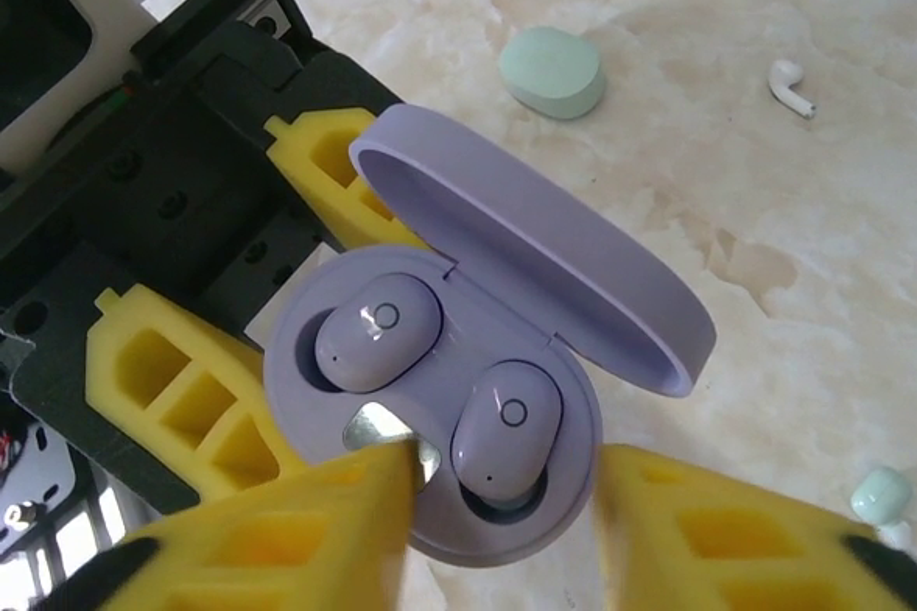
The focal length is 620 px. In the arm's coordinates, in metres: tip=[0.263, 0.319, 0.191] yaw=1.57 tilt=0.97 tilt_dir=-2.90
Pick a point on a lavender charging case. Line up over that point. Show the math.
Lavender charging case: at (439, 365)
Where the gripper would land: (502, 475)
Offset right in the image ≈ -0.008 m
Offset up in the image ≈ 0.016 m
Image right, in the arm's axes = (cos(yaw), sin(yaw)) = (cos(1.57), sin(1.57)) = (0.001, 1.000)
Image up, in the arm's axes = (-sin(yaw), cos(yaw)) = (-1.000, 0.001)
Move = offset right · image right + offset up · image up = -0.008 · (0.001, 1.000) + 0.016 · (-1.000, 0.001) = (-0.016, -0.008) m
New position = tip + move = (0.263, 0.319) + (-0.016, -0.008) = (0.247, 0.311) m
Length of the move = √((-0.016)² + (-0.008)²) = 0.018 m
Lined up before moving (within 0.02 m)? 0.018 < 0.02, so yes
